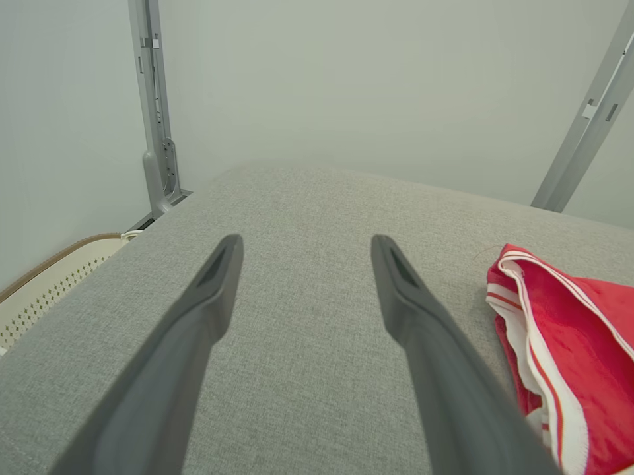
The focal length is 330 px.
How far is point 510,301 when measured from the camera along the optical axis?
0.26 m

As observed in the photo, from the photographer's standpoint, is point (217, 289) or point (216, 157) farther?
point (216, 157)

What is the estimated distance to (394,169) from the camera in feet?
2.62

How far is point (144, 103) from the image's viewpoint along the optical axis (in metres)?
0.70

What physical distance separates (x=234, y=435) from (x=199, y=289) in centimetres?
15.6

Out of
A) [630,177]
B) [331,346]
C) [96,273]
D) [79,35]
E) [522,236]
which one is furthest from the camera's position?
[630,177]

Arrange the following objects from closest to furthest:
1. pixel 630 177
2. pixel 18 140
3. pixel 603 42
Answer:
1. pixel 18 140
2. pixel 603 42
3. pixel 630 177

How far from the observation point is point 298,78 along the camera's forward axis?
0.73 m

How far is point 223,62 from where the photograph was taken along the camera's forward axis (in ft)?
2.43

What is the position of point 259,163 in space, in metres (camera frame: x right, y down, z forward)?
(-0.096, -0.125, 0.533)

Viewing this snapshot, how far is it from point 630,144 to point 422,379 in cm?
89.4

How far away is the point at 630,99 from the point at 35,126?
1.07 m

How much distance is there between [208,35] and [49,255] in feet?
1.92

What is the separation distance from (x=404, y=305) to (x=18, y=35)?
0.63 meters

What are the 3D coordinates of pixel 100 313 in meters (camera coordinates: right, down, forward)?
(-0.174, 0.061, 0.246)

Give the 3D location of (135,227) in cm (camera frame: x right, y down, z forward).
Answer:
(-45.1, -2.5, 76.9)

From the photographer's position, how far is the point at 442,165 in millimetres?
774

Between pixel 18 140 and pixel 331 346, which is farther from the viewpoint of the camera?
pixel 18 140

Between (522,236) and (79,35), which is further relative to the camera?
(79,35)

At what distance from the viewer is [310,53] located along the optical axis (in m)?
0.70

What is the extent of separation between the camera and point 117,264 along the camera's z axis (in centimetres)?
29.7

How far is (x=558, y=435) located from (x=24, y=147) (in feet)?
2.25

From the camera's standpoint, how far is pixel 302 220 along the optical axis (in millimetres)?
369
